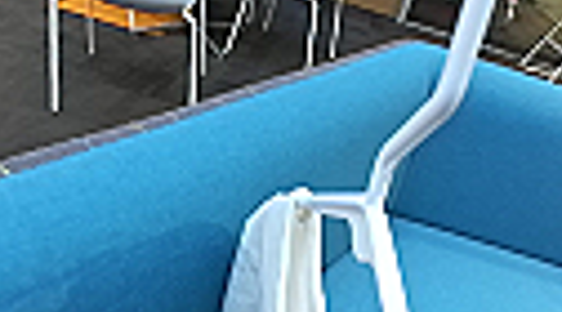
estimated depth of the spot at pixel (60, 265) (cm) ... 29.9
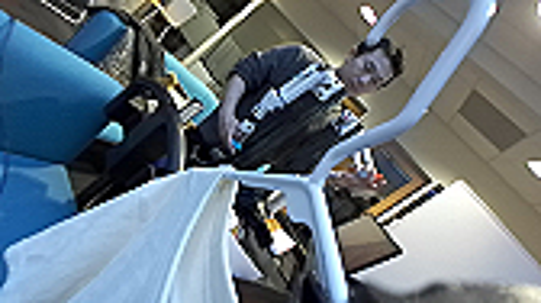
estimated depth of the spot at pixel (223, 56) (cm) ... 448.1
